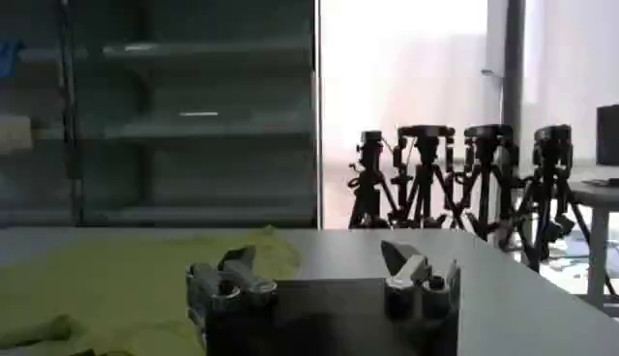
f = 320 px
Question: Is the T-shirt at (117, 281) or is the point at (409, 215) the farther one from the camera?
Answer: point at (409, 215)

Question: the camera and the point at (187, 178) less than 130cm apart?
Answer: No

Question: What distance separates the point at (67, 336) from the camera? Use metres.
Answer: 0.338

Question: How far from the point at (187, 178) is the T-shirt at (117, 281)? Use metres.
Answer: 1.274

